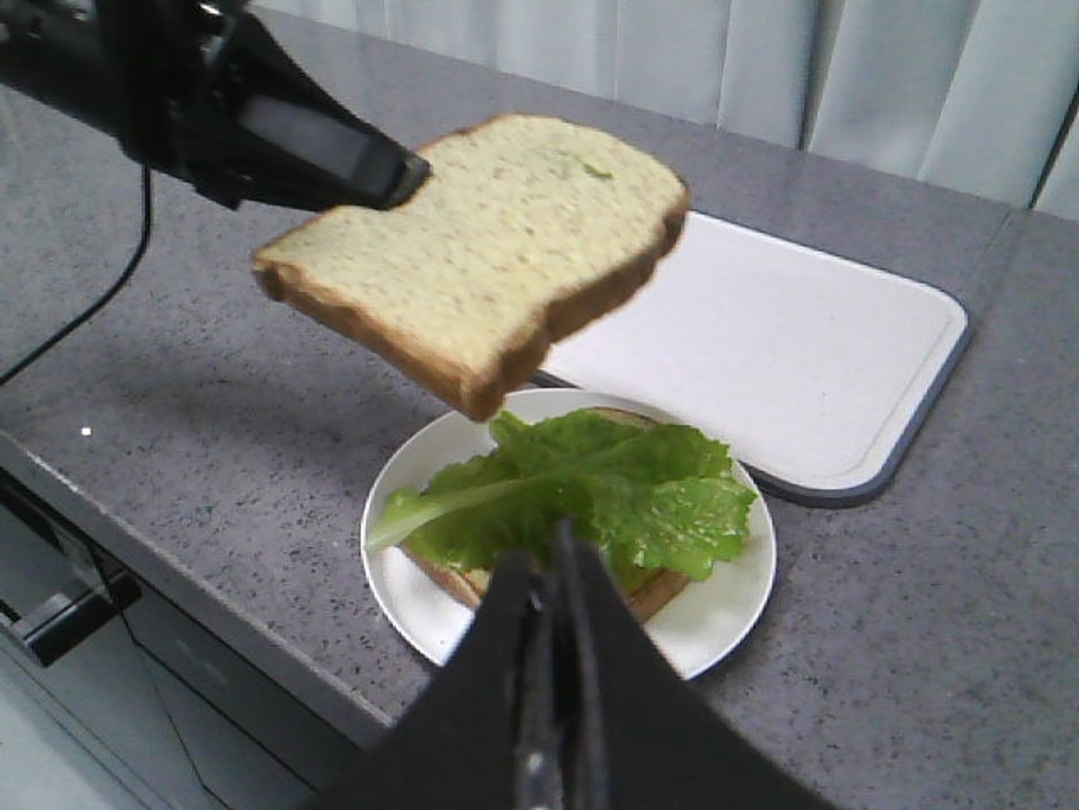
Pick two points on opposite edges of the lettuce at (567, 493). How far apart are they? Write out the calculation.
Real span ≈ 13.8 cm
Edge pixels: (431, 481), (748, 510)
Span in the image = √((748 - 431)² + (510 - 481)²) = 318 px
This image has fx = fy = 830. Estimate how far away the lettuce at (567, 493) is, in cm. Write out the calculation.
Distance from the camera = focal length × real span / span in the image = 830 × 13.8 / 318 = 36.0 cm
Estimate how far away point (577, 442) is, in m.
0.395
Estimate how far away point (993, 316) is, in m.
0.551
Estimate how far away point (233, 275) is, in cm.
57.0
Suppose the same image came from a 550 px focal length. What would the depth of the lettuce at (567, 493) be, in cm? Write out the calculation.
Distance from the camera = focal length × real span / span in the image = 550 × 13.8 / 318 = 23.9 cm
